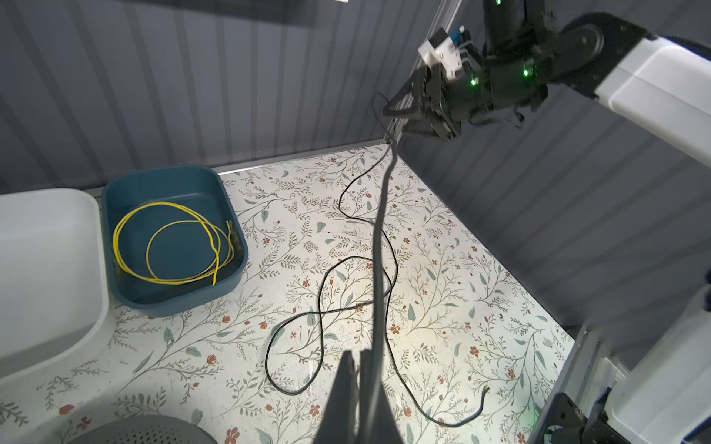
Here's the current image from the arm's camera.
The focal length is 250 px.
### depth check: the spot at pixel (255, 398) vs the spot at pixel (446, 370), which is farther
The spot at pixel (446, 370).

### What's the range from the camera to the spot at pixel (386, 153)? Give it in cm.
Approx. 81.0cm.

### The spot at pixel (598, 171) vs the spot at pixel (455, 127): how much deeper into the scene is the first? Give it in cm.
Approx. 12.4cm.

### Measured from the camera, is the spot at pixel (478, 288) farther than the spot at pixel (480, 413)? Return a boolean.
True

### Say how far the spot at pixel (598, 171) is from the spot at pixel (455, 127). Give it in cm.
Approx. 36.6cm.

